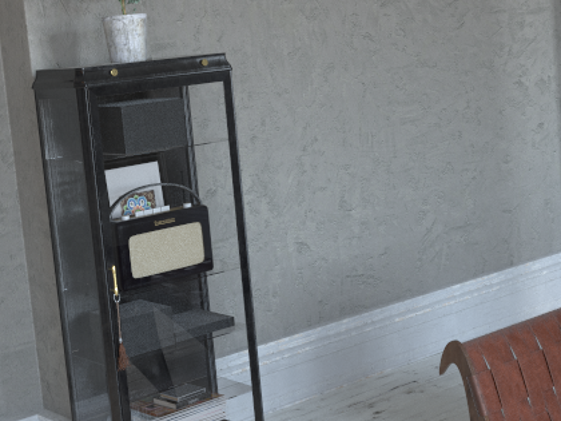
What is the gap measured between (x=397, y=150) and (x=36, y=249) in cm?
182

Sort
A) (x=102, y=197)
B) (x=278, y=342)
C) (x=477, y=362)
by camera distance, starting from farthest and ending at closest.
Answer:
(x=278, y=342) > (x=102, y=197) > (x=477, y=362)

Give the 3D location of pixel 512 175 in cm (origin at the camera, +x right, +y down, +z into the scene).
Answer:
(112, -17, 568)

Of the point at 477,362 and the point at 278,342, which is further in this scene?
the point at 278,342

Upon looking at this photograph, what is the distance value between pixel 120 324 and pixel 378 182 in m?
1.83

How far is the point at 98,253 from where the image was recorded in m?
3.55

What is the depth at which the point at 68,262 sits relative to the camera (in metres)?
3.70

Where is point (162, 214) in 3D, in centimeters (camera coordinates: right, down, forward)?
(-37, 1, 367)

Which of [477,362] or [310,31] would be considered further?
[310,31]

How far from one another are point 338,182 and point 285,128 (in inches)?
14.6

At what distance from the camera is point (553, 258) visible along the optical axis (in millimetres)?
5864

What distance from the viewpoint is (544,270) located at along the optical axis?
5841 millimetres

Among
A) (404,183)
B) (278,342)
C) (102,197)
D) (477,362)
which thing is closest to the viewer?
(477,362)

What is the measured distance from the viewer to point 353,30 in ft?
16.3

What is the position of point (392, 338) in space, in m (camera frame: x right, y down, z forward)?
(0.49, 0.56, 5.21)

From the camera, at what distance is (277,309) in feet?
15.7

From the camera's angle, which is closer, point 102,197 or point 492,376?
point 492,376

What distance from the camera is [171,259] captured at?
146 inches

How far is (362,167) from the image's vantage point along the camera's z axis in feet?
16.6

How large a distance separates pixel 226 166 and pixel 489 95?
6.93 feet

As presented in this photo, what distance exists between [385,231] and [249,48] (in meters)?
1.08

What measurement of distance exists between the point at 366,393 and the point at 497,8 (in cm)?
194

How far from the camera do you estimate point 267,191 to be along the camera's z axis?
4.73 metres
